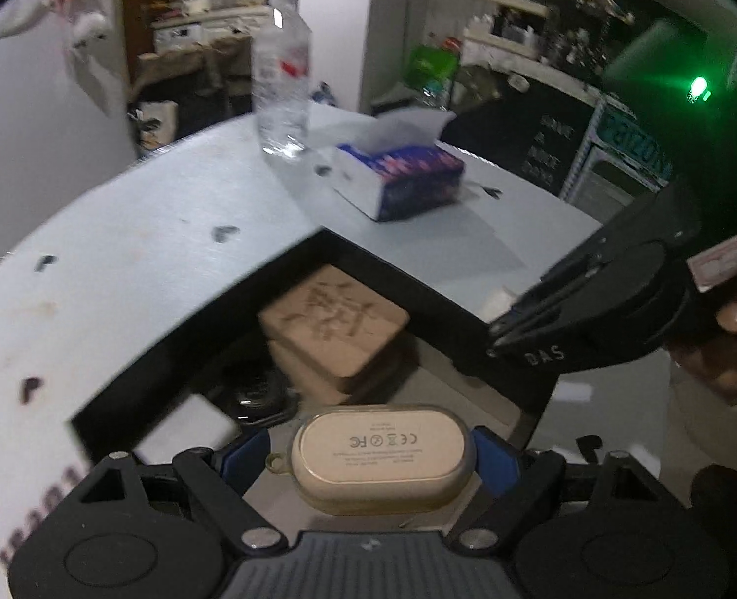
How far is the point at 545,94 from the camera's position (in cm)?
116.7

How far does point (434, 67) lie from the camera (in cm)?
156.0

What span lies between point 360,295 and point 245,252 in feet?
0.462

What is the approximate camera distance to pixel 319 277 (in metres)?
0.244

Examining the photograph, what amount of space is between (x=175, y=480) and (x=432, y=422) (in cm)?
9.3

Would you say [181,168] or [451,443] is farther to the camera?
[181,168]

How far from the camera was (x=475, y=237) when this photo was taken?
0.370 meters

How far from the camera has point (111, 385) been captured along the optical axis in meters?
0.149

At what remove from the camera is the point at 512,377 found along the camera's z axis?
0.202 metres

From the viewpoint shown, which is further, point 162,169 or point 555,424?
point 162,169

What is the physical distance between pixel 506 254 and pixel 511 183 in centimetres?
17.6

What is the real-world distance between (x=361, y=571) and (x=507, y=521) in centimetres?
3.2

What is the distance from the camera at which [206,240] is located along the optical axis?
329 mm

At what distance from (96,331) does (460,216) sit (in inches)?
14.77

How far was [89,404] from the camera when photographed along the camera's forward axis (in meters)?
0.139

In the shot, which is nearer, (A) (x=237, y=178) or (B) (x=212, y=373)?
(B) (x=212, y=373)

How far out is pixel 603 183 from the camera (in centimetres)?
117.1

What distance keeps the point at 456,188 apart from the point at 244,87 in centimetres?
95.7

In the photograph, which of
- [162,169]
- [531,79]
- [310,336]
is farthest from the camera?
[531,79]

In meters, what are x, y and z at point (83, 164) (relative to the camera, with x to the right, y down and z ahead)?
(-0.795, -0.413, 0.761)

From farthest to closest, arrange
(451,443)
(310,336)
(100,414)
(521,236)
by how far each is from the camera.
(521,236) > (310,336) > (100,414) > (451,443)

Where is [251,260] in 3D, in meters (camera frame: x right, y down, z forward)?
(-0.103, -0.036, 0.314)

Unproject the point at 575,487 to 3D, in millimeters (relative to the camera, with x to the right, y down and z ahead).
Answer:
(56, 48, 77)
